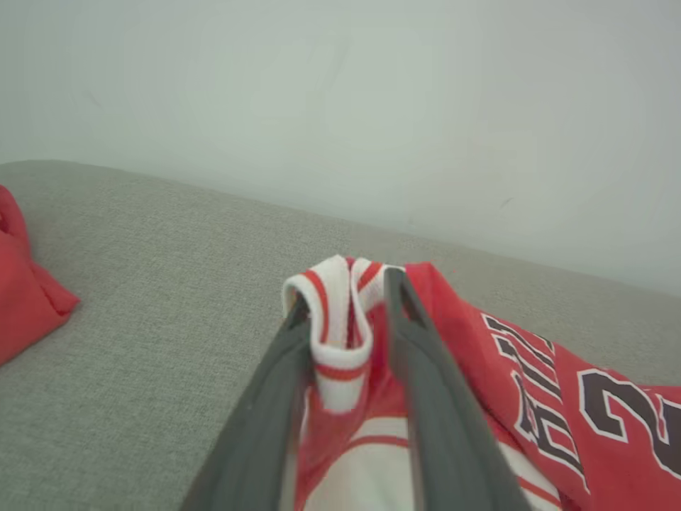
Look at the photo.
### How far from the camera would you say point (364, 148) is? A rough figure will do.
Seen from the camera, point (364, 148) lies at a depth of 0.46 m.

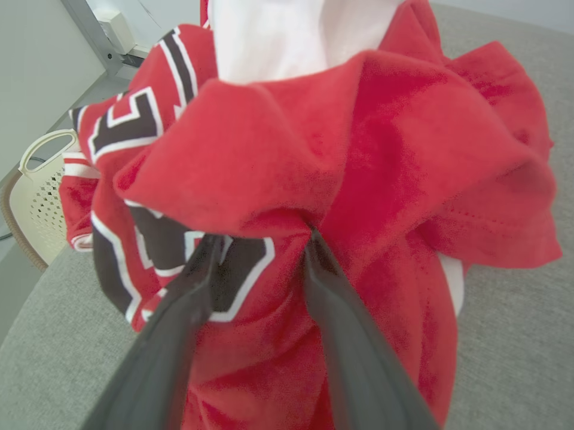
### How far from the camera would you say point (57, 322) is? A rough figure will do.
Seen from the camera, point (57, 322) lies at a depth of 0.16 m.

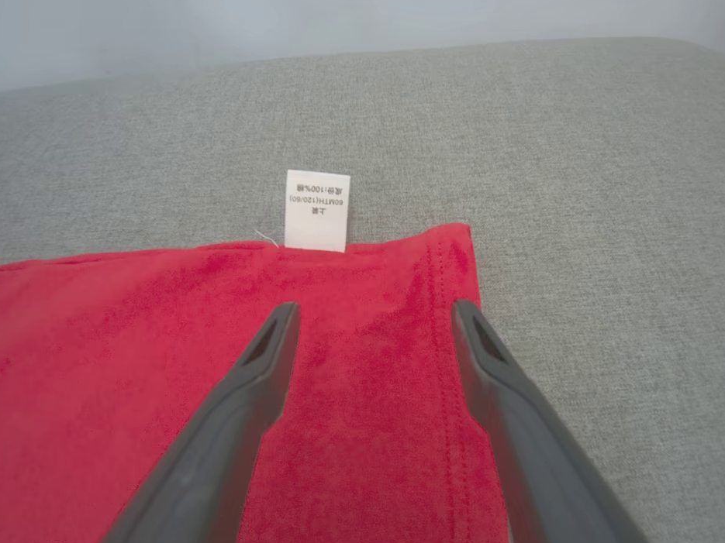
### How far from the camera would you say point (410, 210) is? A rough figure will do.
Seen from the camera, point (410, 210) lies at a depth of 0.18 m.

